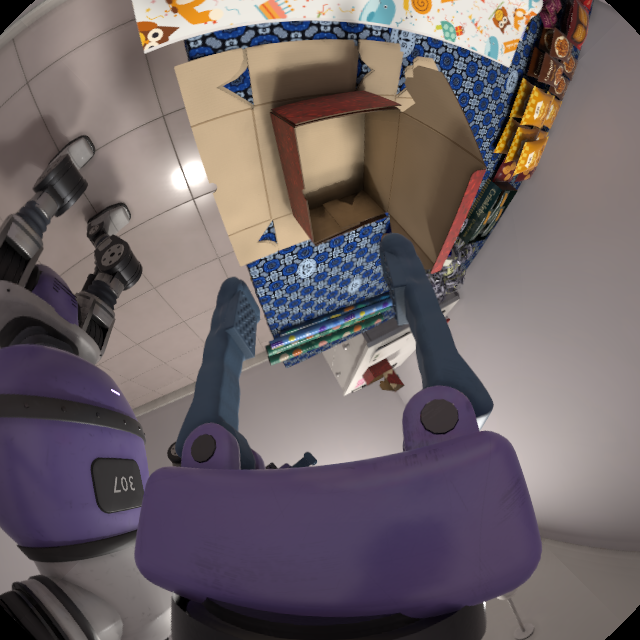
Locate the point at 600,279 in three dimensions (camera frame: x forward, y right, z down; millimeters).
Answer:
(439, 849, -123)

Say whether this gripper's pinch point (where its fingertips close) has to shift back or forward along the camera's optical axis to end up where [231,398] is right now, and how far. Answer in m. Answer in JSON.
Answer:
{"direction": "back", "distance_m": 0.043}

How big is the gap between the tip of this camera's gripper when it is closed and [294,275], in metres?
0.37

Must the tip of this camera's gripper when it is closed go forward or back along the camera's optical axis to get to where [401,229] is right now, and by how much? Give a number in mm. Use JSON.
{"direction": "forward", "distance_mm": 198}

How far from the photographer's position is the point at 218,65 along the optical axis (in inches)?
5.64

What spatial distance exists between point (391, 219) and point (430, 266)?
0.303 feet

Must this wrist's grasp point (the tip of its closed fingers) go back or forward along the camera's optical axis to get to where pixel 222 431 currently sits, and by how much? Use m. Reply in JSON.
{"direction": "back", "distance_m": 0.068}

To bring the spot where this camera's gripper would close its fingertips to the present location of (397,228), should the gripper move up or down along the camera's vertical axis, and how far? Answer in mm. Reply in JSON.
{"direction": "up", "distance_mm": 108}

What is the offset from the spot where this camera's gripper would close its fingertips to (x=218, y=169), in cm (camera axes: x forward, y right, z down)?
(11.2, -11.4, -15.1)

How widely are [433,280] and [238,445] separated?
75.3 centimetres

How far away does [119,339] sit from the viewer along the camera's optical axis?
1.34 metres

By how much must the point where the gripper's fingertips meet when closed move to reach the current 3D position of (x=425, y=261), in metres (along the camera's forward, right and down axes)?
(0.178, 0.140, -0.055)

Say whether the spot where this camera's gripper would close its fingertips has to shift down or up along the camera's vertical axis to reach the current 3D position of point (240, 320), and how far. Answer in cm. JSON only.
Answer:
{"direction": "down", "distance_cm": 2.2}

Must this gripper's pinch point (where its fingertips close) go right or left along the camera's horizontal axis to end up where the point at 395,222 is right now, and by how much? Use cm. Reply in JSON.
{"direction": "right", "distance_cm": 11.0}

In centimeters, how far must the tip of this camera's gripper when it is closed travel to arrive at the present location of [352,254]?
41.9

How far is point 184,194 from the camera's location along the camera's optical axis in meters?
0.89

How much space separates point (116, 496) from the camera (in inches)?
8.50

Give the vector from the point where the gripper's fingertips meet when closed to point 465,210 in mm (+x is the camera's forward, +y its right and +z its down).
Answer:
(65, 138, -80)

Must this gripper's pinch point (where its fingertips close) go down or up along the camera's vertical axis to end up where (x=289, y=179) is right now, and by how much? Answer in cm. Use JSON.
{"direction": "up", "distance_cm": 15.0}
